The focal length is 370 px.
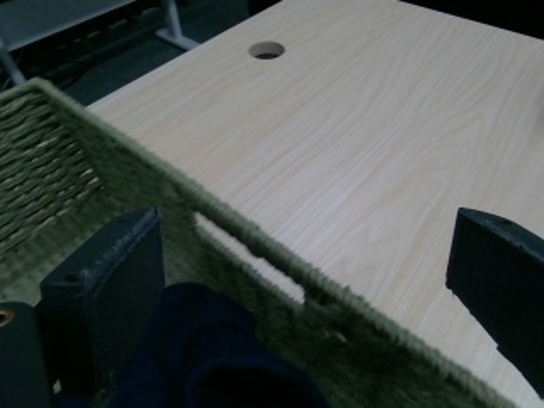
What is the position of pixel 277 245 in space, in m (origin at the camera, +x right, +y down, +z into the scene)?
(0.003, 0.018, 0.163)

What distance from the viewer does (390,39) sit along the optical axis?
0.509 m

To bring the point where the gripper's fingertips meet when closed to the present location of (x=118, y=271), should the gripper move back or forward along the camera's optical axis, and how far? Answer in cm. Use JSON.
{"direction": "back", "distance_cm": 4.1}

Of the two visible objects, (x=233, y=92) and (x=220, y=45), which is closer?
(x=233, y=92)

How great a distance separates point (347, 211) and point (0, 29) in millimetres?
1569

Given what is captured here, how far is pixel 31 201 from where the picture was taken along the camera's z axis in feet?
0.948

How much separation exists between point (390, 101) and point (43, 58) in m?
1.955

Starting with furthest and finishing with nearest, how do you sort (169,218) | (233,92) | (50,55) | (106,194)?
(50,55)
(233,92)
(106,194)
(169,218)

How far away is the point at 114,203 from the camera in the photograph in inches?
12.79

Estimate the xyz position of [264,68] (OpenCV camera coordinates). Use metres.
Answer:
(-0.010, -0.172, 0.470)

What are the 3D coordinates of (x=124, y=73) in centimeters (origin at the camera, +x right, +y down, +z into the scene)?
(-67.8, -59.9, 169.8)

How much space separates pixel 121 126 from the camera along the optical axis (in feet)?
1.325

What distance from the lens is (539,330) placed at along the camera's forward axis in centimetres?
7.0

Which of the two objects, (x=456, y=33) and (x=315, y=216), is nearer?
(x=315, y=216)

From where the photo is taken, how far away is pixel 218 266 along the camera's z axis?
23.4cm

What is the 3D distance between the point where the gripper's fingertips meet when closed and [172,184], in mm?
101

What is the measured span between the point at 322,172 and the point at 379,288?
0.124 meters

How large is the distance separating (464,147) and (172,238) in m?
0.296

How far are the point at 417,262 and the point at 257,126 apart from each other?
21.3cm

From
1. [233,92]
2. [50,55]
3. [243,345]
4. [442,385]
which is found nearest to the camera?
[442,385]

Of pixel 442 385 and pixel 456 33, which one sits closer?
pixel 442 385

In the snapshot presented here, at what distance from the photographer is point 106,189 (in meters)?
0.323

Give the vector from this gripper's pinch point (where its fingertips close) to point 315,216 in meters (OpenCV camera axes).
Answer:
(0.027, 0.003, 0.204)

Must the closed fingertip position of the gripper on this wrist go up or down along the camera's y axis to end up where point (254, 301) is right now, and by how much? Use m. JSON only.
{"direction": "down", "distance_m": 0.052}

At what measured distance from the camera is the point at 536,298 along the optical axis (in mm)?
70

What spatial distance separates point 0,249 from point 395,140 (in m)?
0.366

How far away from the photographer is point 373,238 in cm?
30.2
